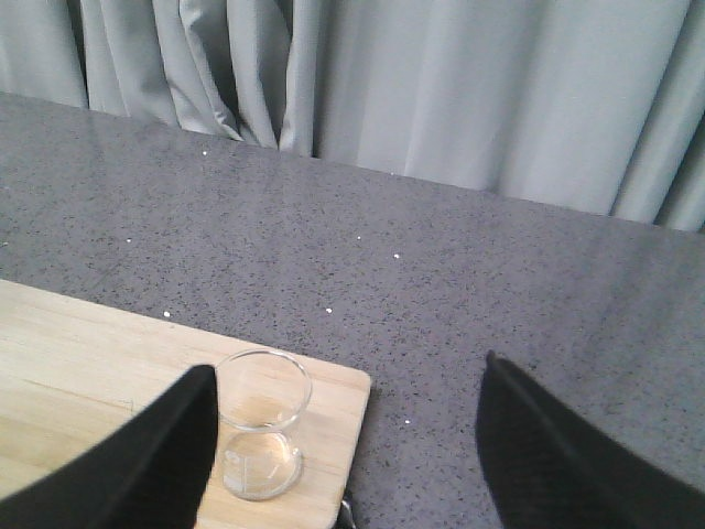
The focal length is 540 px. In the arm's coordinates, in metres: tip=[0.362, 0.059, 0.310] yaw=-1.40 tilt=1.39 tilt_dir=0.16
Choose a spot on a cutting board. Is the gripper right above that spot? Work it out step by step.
Cutting board: pixel (84, 364)
Spot straight below the gripper: below the picture
Offset right in the picture ≈ -0.153 m
Offset up in the picture ≈ 0.166 m
Picture right, in the arm's axes = (cos(yaw), sin(yaw)) = (cos(-1.40), sin(-1.40)) = (0.170, -0.985)
Picture up, in the arm's axes = (-sin(yaw), cos(yaw)) = (0.985, 0.170)
Move = offset right · picture right + offset up · picture up = -0.153 · (0.170, -0.985) + 0.166 · (0.985, 0.170) = (0.138, 0.179) m
Goal = tip + move = (0.362, 0.059) + (0.138, 0.179) = (0.500, 0.238) m
Distance to move = √(0.138² + 0.179²) = 0.226 m
Lined up (within 0.02 m)? 0.226 ≥ 0.02, so no
